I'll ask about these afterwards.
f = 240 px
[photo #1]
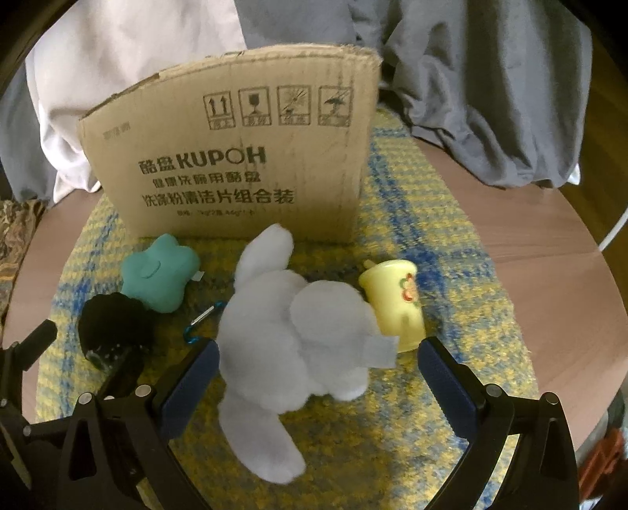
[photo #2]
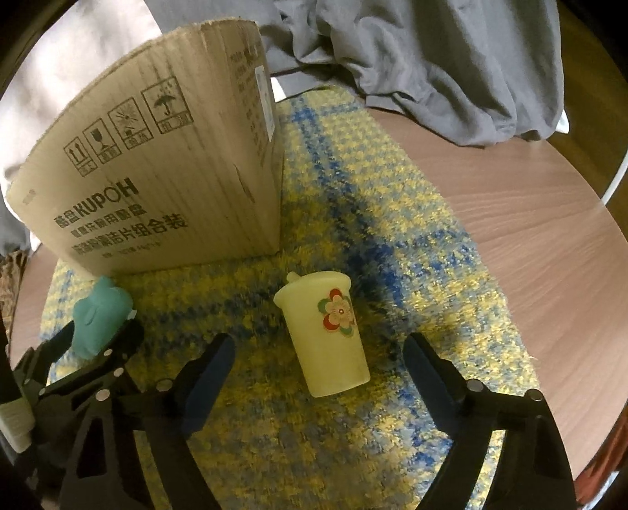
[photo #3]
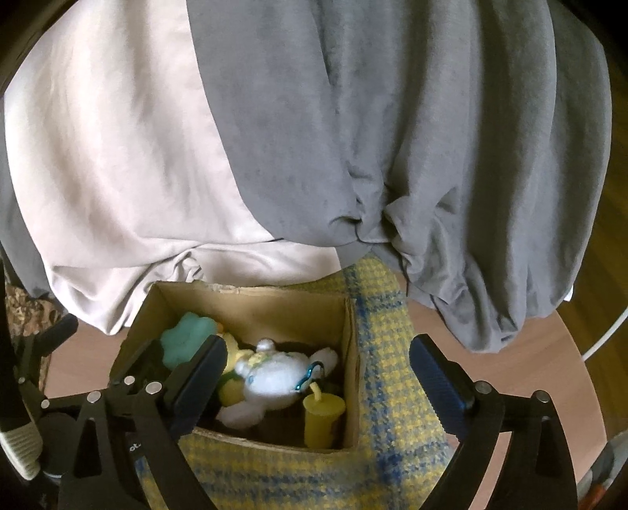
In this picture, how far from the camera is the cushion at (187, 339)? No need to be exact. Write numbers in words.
two hundred thirty-seven millimetres

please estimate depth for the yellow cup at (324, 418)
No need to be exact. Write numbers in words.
one hundred ninety-four millimetres

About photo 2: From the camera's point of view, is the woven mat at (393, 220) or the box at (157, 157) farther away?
the woven mat

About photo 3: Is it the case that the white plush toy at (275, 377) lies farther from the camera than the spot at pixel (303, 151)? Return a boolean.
false

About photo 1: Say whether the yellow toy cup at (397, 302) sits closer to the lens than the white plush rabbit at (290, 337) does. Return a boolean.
false

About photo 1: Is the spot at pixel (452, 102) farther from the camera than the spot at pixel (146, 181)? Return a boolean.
true

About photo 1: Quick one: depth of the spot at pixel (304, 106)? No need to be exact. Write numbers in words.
one hundred six millimetres

